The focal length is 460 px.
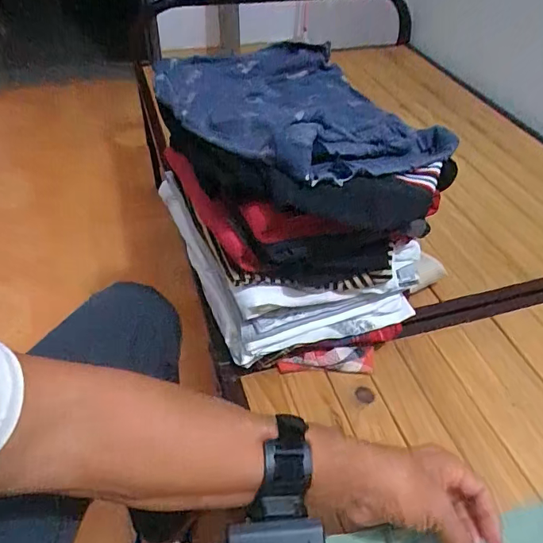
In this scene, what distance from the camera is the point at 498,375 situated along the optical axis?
541mm

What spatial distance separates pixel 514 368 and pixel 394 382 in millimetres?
149

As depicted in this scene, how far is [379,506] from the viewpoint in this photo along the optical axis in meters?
0.35

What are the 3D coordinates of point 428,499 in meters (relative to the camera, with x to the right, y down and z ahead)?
(0.121, 0.177, 0.356)

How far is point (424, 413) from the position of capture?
0.52 metres

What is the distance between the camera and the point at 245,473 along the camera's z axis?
329 millimetres

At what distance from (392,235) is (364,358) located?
0.16 m

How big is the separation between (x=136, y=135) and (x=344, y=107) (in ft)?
3.74

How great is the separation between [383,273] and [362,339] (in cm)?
9.7

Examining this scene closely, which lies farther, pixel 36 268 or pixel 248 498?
pixel 36 268

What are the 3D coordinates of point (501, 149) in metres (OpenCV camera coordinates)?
(0.514, -0.273, 1.028)

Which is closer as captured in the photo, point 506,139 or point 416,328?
point 416,328

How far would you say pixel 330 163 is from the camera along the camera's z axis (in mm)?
418

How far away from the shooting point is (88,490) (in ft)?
0.99

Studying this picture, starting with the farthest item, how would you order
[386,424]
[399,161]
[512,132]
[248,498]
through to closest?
1. [512,132]
2. [386,424]
3. [399,161]
4. [248,498]

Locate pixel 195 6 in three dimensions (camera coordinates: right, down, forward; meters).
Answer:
(-0.212, -0.740, 1.285)

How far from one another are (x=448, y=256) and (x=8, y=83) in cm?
164.1

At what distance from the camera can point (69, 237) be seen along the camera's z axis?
1542 millimetres

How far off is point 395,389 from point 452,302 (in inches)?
7.22

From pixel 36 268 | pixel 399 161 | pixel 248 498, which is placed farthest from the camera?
pixel 36 268

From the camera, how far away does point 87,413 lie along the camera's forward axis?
296 millimetres

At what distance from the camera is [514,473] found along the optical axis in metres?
0.49

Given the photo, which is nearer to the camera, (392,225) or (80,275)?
(392,225)
